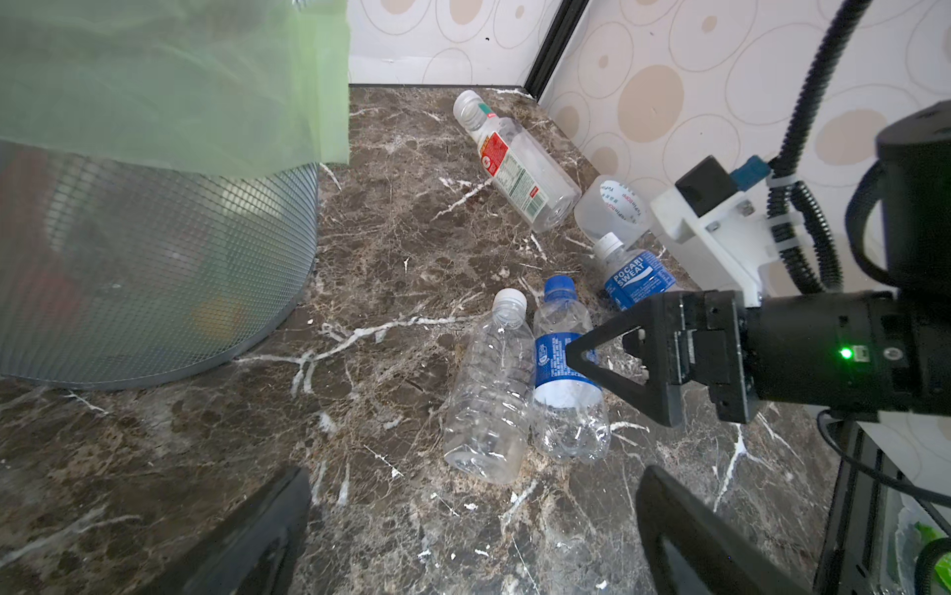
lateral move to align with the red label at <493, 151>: Right 0.033 metres.
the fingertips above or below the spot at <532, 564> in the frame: Above.
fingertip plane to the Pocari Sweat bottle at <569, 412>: 0.145 metres.
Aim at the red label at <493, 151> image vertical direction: Up.
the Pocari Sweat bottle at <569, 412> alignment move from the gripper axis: Right 0.084 metres and down 0.116 metres.
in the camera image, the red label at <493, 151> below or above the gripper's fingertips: Above.
